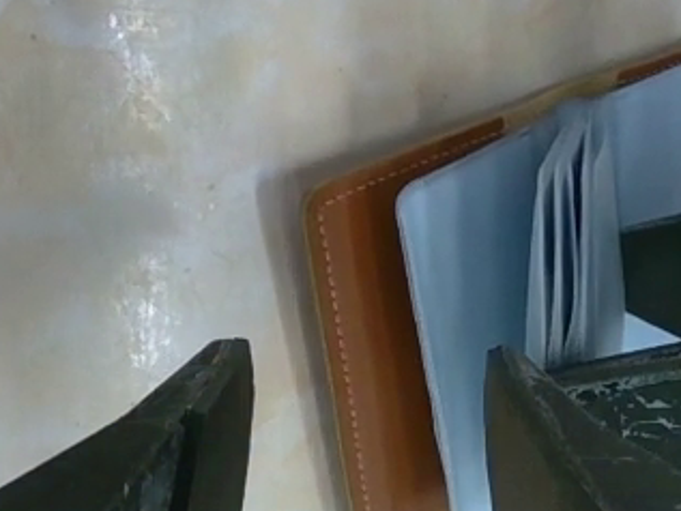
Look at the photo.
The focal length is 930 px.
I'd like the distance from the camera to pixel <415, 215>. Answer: About 19.7 centimetres
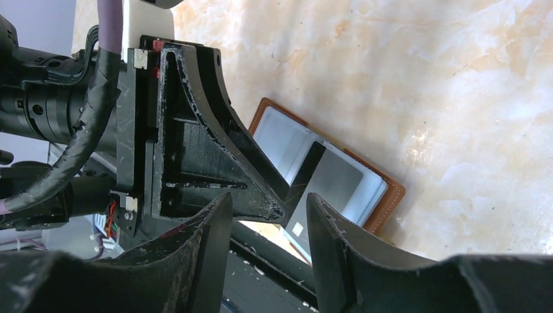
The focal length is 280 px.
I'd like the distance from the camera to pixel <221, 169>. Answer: About 17.3 centimetres
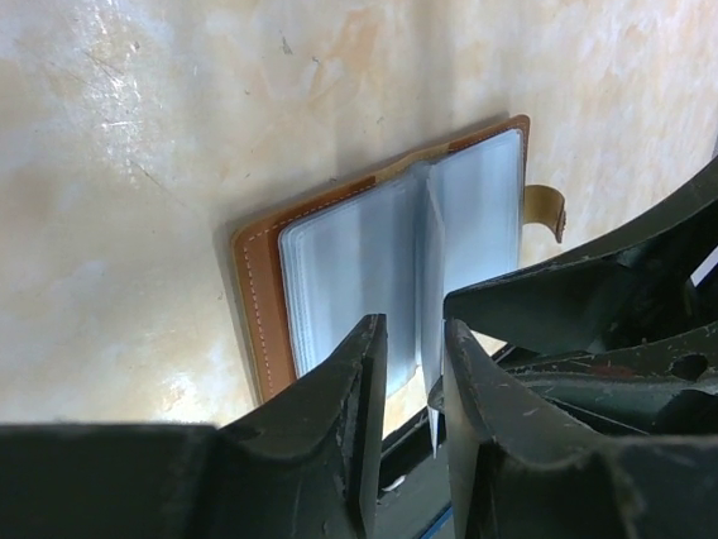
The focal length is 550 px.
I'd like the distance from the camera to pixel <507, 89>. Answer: About 24.4 centimetres
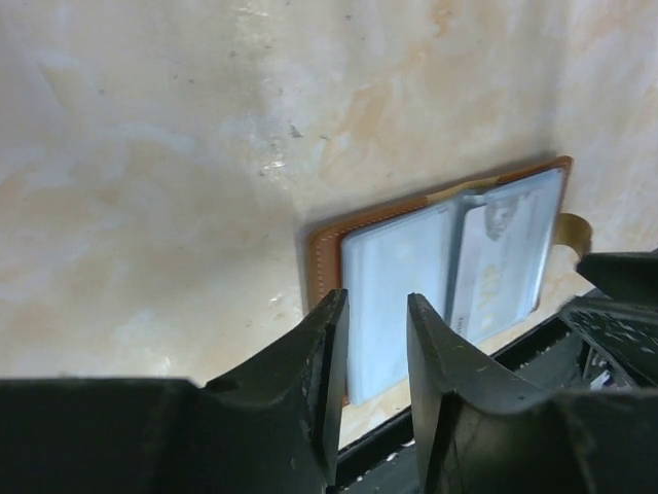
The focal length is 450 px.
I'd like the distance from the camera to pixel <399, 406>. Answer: About 25.7 centimetres
